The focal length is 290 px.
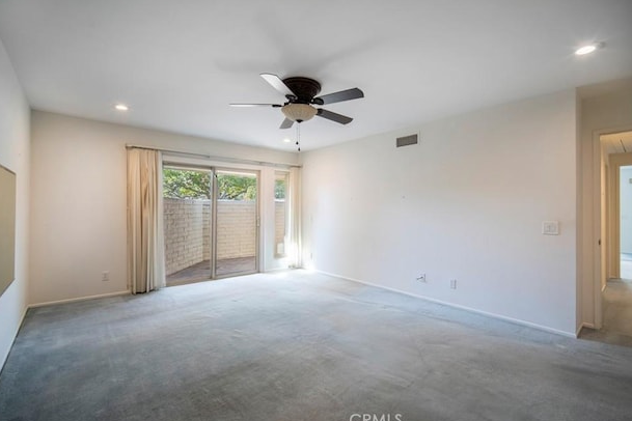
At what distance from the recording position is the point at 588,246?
11.0ft

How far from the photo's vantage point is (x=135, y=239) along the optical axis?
15.0 feet

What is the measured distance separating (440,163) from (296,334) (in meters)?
3.02

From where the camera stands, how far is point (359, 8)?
187 cm

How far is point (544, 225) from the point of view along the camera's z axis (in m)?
3.22

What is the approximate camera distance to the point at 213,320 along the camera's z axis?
3.46 metres

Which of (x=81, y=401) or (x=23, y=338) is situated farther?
(x=23, y=338)

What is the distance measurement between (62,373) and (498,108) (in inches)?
203

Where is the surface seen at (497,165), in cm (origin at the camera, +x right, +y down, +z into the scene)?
(227, -57, 358)

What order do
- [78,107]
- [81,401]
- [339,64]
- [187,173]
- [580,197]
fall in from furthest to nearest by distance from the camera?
[187,173], [78,107], [580,197], [339,64], [81,401]

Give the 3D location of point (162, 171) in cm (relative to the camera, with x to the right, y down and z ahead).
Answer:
(-262, -67, 492)

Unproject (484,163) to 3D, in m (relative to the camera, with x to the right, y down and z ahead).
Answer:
(2.17, -0.61, 3.69)

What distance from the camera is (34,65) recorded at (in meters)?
2.68

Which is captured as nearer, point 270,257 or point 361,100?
point 361,100

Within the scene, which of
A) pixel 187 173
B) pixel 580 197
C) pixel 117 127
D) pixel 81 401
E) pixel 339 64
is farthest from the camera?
pixel 187 173

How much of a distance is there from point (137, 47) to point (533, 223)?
14.3ft

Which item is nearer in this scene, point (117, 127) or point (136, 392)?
point (136, 392)

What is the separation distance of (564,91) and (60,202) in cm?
647

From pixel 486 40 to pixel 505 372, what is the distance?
266 centimetres

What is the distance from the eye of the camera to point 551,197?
3.18 meters

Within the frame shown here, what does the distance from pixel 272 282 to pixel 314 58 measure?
3.94m

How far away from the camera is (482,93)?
3210 mm

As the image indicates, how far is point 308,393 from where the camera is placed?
2090mm
